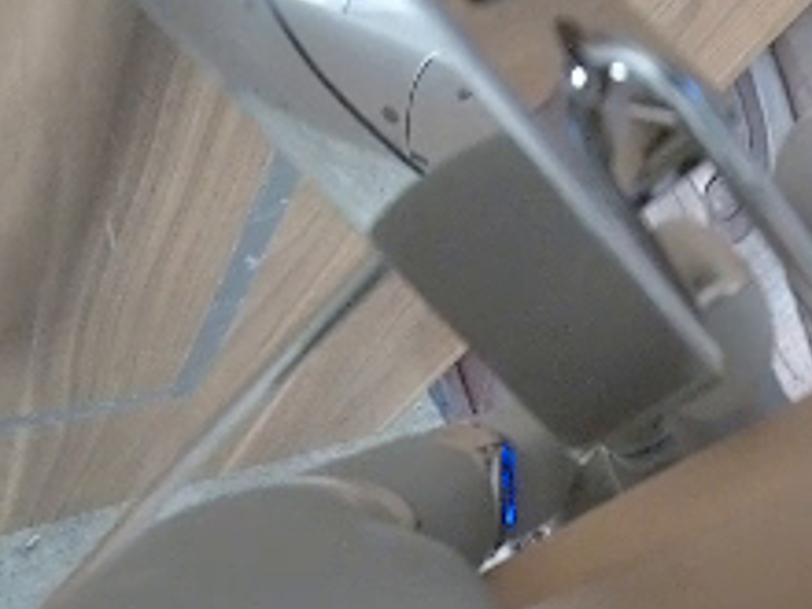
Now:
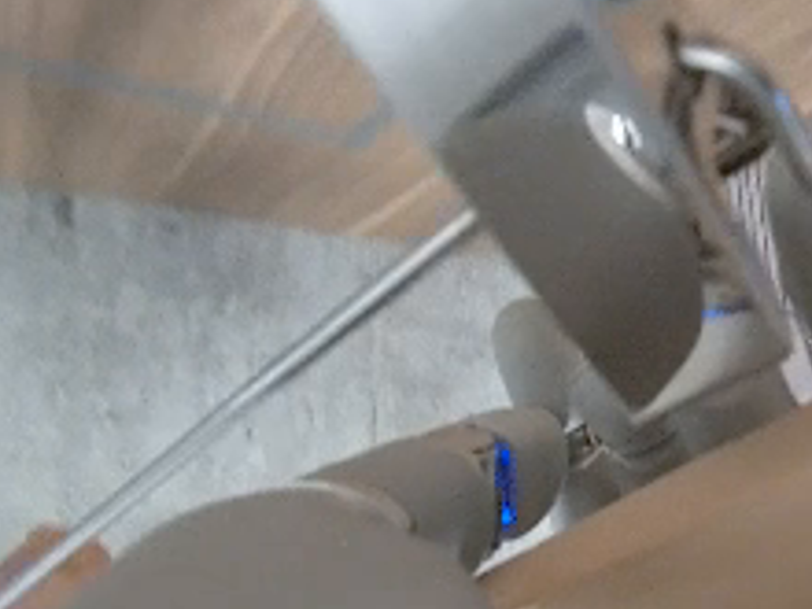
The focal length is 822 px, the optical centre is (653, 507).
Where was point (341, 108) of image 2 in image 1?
[155, 369]
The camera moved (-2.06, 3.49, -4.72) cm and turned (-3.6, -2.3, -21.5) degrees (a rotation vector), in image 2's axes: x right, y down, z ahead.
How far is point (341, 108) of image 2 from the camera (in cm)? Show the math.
Same point in image 1: (155, 369)
Lens distortion: small, but non-square pixels can throw off triangulation
Depth ~ 55.6 cm
